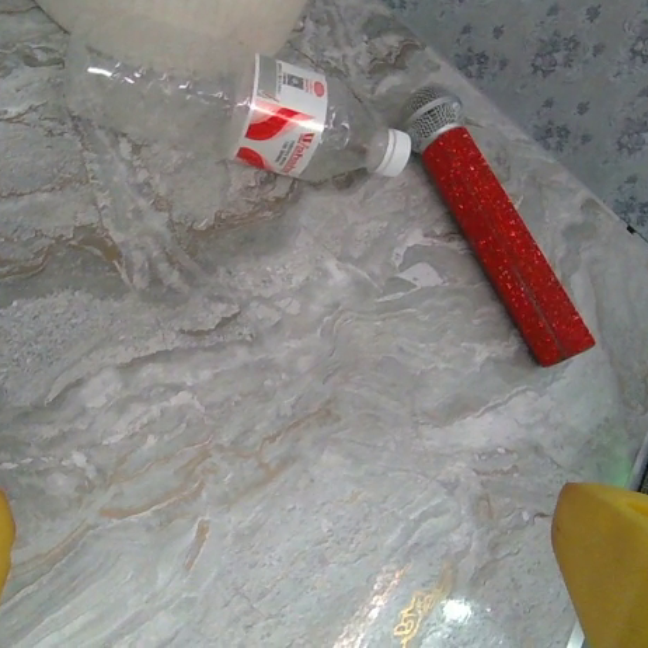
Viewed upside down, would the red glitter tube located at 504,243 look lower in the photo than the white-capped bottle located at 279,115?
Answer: no
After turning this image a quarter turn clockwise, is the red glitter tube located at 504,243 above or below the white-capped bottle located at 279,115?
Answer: below
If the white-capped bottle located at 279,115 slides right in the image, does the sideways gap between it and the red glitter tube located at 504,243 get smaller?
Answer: yes
